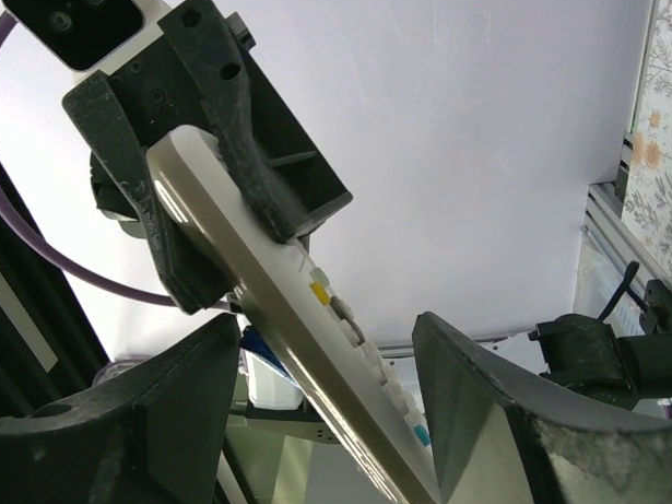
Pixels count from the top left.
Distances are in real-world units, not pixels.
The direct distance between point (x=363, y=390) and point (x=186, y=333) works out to 86 cm.
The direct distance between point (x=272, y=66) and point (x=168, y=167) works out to 57 cm.
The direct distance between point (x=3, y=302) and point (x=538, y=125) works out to 213 cm.
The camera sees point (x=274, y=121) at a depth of 19 cm.
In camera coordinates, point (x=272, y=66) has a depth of 63 cm.
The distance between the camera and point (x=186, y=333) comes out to 93 cm.
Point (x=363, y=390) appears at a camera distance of 13 cm.
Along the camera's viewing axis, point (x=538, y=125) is 66 cm out.
